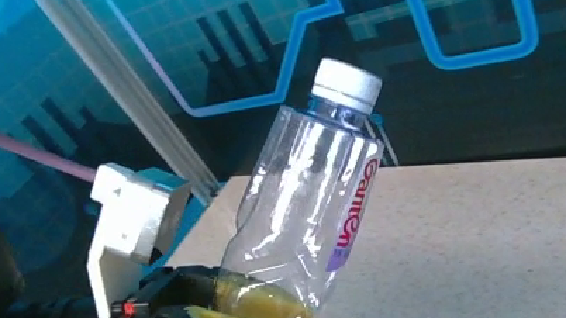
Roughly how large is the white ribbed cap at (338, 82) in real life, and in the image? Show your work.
Actual span ≈ 3.2 cm
Opposite edges: (315, 74), (376, 96)
Span in pixels = √((376 − 315)² + (96 − 74)²) = 65 px
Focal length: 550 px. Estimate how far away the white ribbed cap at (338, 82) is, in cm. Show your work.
Depth = focal length × actual span ÷ span in pixels = 550 × 3.2 ÷ 65 = 27.1 cm
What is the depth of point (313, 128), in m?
0.265
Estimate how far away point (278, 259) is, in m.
0.284
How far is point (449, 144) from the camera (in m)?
0.760
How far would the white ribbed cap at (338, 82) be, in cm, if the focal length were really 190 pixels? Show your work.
Depth = focal length × actual span ÷ span in pixels = 190 × 3.2 ÷ 65 = 9.4 cm
